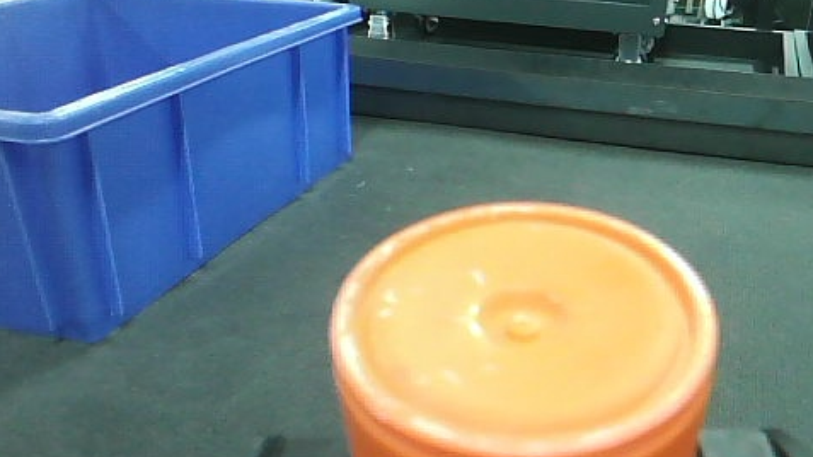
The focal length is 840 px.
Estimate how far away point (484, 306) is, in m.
0.094
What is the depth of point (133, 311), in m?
0.634
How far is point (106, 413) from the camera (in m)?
0.535
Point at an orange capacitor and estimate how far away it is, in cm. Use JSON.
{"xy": [524, 442], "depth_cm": 8.1}
